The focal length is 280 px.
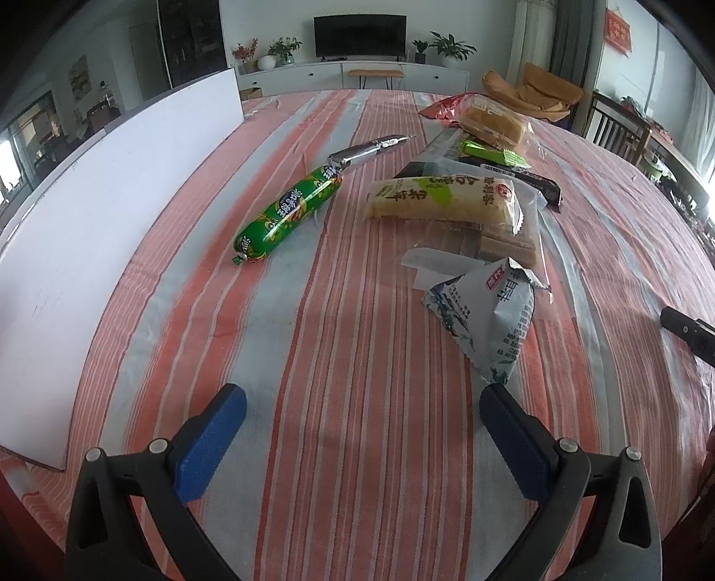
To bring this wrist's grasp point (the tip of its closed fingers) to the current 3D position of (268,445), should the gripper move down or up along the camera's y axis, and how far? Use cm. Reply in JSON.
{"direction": "down", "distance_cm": 2.3}

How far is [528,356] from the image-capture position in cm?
12.1

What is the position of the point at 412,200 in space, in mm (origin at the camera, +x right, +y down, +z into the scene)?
(30, -63, 152)

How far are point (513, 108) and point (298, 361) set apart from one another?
6.758ft

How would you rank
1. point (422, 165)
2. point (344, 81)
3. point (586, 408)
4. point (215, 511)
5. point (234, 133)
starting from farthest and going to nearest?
point (344, 81)
point (234, 133)
point (422, 165)
point (586, 408)
point (215, 511)

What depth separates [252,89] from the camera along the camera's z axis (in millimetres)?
1907

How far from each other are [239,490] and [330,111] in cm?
44.2

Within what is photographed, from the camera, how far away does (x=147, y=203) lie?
0.568 ft

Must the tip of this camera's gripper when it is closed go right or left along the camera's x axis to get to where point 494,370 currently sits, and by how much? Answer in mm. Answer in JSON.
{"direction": "right", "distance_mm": 57}

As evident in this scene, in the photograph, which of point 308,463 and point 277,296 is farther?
point 277,296

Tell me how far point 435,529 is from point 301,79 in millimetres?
3031

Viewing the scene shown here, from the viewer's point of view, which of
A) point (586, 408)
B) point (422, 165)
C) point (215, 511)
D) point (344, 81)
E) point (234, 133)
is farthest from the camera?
point (344, 81)

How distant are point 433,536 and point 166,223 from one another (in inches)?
11.06

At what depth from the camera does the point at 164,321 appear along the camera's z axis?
0.13 m

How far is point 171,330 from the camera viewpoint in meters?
0.13

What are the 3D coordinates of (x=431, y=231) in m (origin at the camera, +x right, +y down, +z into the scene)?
(0.043, -0.047, 0.161)

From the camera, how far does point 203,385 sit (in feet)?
0.37

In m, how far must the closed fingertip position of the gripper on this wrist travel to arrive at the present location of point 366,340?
0.02

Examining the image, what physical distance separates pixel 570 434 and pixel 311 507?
12.4 centimetres

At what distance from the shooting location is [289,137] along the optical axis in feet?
0.90

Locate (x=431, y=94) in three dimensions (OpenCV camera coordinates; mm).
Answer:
(145, -436, 428)

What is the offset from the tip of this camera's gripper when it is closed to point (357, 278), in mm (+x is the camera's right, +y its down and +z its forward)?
(-2, -51, 19)

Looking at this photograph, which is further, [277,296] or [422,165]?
[422,165]

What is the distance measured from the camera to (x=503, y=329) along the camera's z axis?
0.322 feet

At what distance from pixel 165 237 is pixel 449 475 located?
0.810 ft

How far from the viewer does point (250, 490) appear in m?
0.09

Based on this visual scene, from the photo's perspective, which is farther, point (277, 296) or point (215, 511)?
point (277, 296)
